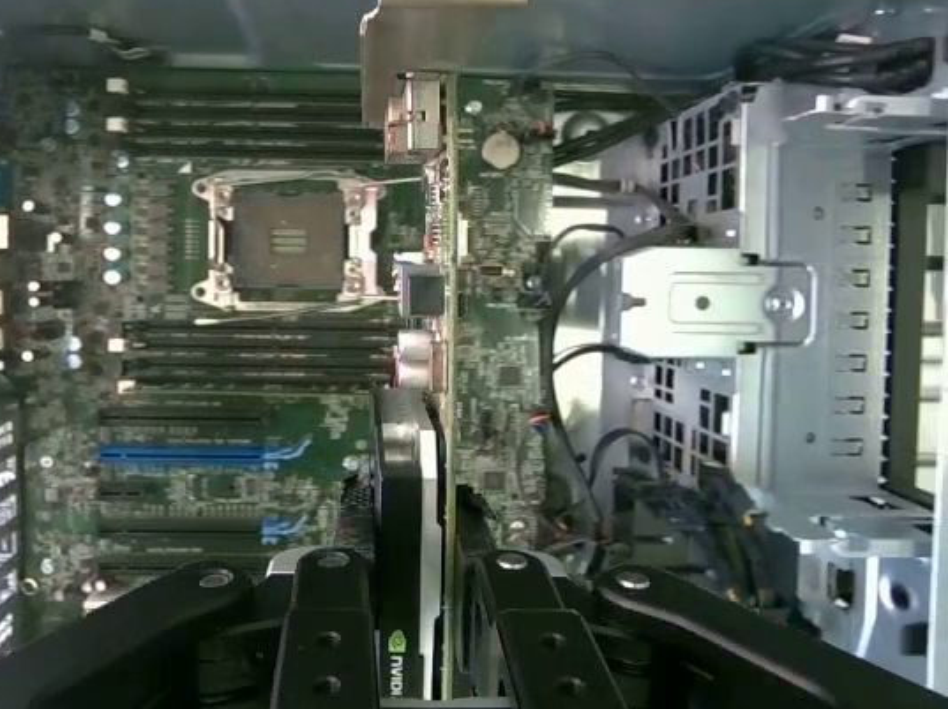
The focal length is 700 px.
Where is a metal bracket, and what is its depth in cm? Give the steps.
Position in the image: (694, 304)
Endpoints: (620, 302), (812, 302)
Apparent size = 812 - 620 = 192 px
Actual size ≈ 8.7 cm
Distance = focal length × actual size / apparent size = 700 × 8.7 / 192 = 31.7 cm
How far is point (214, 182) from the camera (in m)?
0.372
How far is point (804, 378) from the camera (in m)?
0.307
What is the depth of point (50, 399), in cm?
37.5
